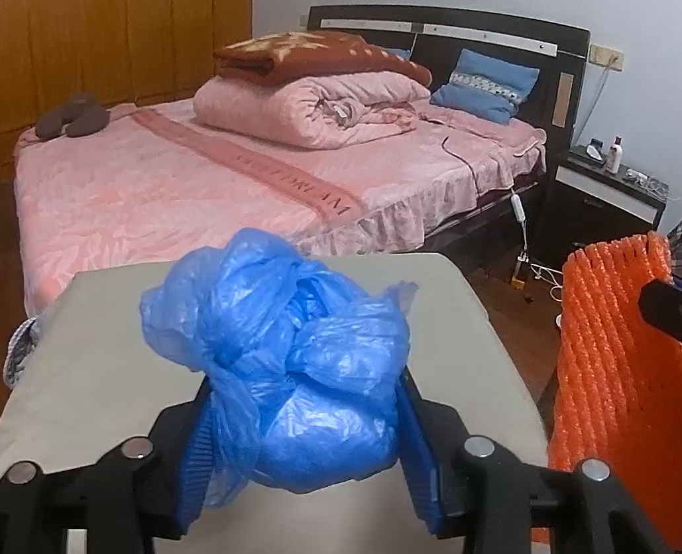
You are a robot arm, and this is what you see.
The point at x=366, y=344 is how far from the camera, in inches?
4.1 inches.
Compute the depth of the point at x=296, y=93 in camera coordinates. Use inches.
42.8 inches.
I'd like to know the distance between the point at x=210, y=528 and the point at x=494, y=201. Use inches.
54.7 inches.
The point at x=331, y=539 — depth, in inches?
10.4 inches.
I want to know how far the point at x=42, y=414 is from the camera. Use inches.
12.4 inches.
